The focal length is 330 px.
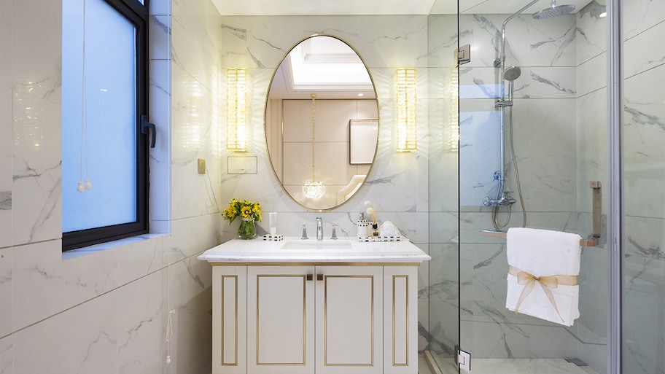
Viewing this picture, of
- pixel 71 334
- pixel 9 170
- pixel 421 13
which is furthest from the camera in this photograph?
pixel 421 13

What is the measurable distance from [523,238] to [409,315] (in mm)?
727

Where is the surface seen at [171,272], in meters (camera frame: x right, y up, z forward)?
(-0.82, -0.44, 1.69)

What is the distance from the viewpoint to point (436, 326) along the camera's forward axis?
217 centimetres

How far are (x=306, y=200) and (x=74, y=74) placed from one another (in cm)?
148

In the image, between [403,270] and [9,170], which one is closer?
[9,170]

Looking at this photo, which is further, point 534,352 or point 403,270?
point 403,270

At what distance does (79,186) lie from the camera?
1.20 metres

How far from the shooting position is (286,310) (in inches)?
71.0

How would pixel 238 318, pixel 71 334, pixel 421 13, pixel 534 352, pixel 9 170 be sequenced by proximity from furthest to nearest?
1. pixel 421 13
2. pixel 238 318
3. pixel 534 352
4. pixel 71 334
5. pixel 9 170

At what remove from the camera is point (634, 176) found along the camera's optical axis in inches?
48.2

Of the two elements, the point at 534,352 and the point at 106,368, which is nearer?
the point at 106,368

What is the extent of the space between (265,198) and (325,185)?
1.47ft

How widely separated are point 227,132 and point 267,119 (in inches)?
12.0

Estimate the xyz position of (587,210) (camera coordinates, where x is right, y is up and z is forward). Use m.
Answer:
(1.02, -0.09, 1.32)

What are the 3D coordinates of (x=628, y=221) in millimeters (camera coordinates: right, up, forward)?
(1108, -131, 1233)

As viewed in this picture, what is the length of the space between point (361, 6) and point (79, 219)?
2072mm

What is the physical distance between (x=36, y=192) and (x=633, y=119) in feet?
6.54

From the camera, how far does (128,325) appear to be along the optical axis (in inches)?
52.9

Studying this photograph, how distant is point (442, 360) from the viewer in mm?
2049

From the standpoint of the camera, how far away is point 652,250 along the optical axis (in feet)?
3.88

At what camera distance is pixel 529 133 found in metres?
1.45

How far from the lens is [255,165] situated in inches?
93.7
